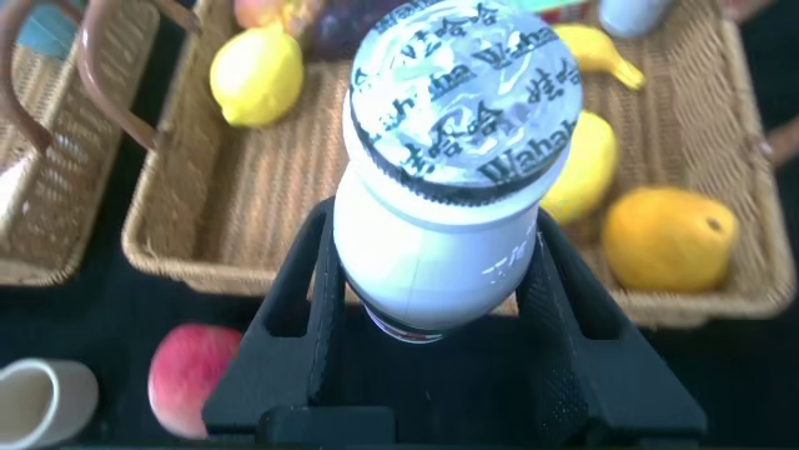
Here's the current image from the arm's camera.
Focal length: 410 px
Seen from the camera, which direction should I sweep my arm to get from the bottle at (465, 100) over to the banana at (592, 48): left or right?
right
Someone says the bottle at (465, 100) is farther from the camera than the lemon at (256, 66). Are they right?
no
To drag a selection box from the center of the red apple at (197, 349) to the center of the lemon in top-origin pixel coordinates, would the y displacement be negative or positive?
negative
Which of the red apple or the bottle at (465, 100) would a ball rolled straight from the camera at constant speed hit first, if aimed at each in turn?
the bottle
With pixel x growing to the right, is the x of the banana minus the x of the red apple positive or negative?
positive
Suppose a toss meant for the bottle at (465, 100) hit the lemon instead. Did it go wide to the right or left of the target, as seen by the camera?
left
